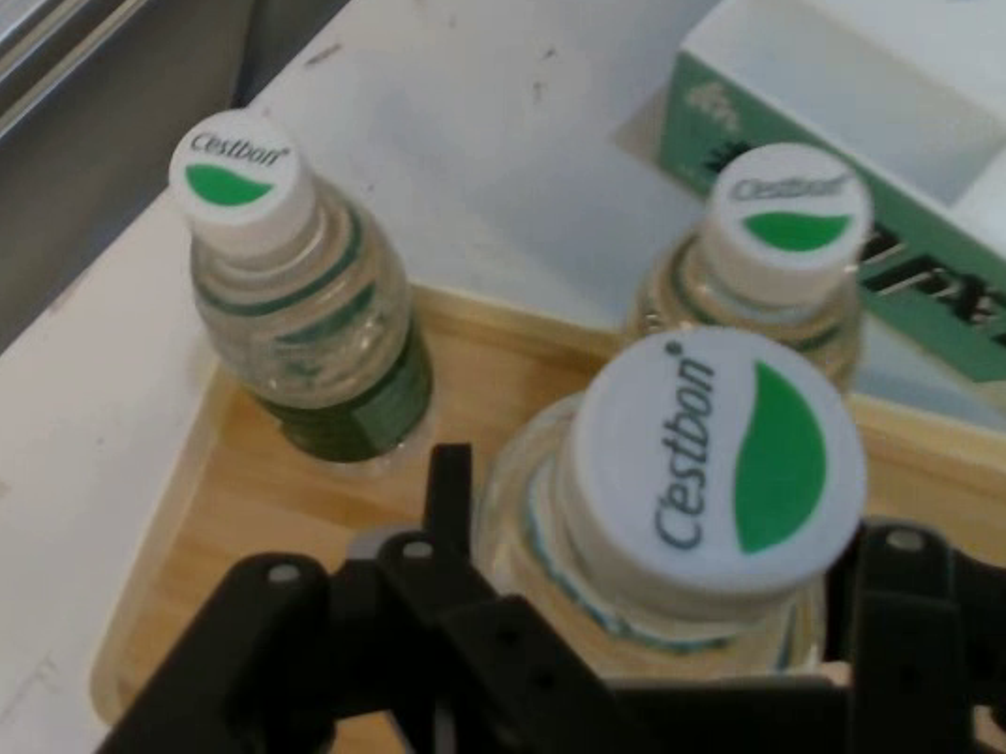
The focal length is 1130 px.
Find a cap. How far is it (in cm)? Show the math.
Position in the image: (787, 220)
Endpoints: (760, 301), (811, 146)
Apparent size = √((811 - 760)² + (301 - 146)²) = 163 px
Physical size ≈ 3.6 cm
Distance = focal length · physical size / apparent size = 1130 · 3.6 / 163 = 25.0 cm
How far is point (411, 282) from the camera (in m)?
0.450
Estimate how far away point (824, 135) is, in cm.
37.0
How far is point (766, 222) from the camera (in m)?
0.244
